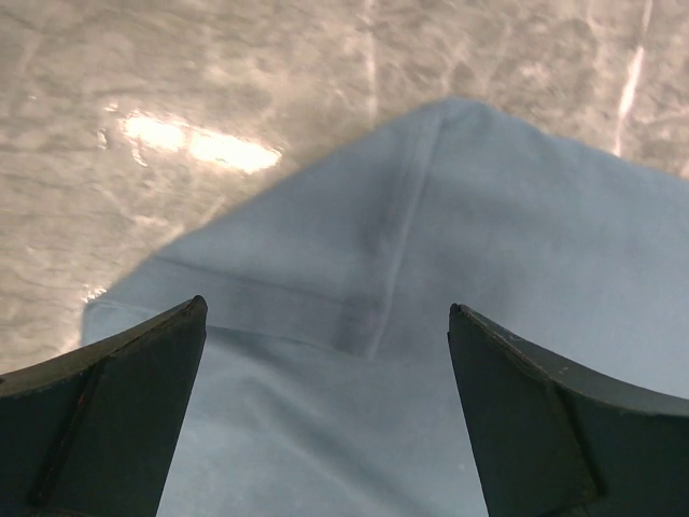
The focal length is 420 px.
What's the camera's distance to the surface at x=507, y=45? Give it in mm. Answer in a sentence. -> The surface at x=507, y=45 has a depth from the camera of 187 mm.
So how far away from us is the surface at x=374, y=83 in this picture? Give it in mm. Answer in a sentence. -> The camera is separated from the surface at x=374, y=83 by 183 mm.
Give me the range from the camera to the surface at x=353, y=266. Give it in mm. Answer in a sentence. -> Along the camera's viewing axis, the surface at x=353, y=266 is 197 mm out.
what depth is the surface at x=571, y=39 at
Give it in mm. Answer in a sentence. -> The depth of the surface at x=571, y=39 is 190 mm.
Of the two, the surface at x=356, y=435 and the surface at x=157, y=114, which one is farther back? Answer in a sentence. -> When the surface at x=356, y=435 and the surface at x=157, y=114 are compared by camera distance, the farther is the surface at x=356, y=435.
